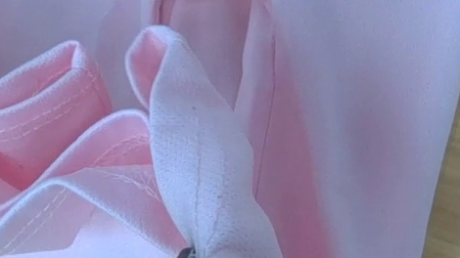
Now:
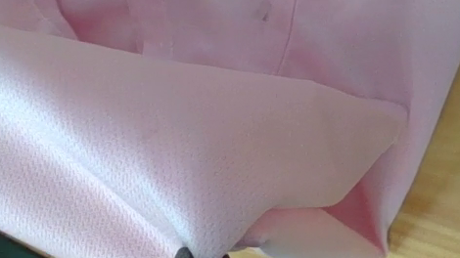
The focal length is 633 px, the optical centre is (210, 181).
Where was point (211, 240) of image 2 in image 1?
moved
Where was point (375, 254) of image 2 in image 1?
out of view
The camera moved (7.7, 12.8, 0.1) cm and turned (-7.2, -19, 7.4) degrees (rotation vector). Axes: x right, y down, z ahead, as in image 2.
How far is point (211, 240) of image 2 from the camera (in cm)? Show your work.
In image 1: it moved, so can't triangulate
Estimated depth ≈ 14.2 cm
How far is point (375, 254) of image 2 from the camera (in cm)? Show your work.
In image 1: out of view, so can't triangulate
Estimated depth ≈ 27.8 cm
